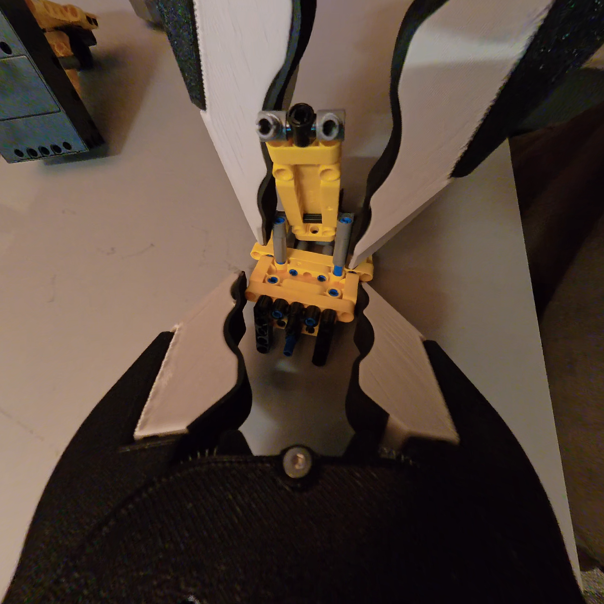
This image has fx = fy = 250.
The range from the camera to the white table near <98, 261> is 17 centimetres.
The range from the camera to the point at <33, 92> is 15 centimetres.
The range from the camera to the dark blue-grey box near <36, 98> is 15 centimetres.
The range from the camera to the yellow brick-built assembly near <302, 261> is 14 centimetres.
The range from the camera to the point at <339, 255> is 13 centimetres.
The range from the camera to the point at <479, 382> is 14 centimetres.
